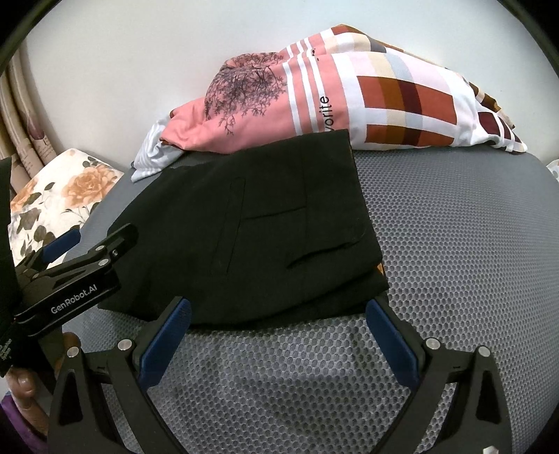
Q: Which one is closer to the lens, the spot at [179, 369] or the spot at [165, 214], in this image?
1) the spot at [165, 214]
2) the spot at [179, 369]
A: 2
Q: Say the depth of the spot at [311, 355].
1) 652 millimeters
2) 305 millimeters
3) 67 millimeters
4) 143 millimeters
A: 4
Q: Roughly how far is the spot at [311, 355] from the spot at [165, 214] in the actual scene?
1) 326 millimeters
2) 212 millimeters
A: 2
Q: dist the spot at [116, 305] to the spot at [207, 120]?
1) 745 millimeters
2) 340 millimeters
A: 2
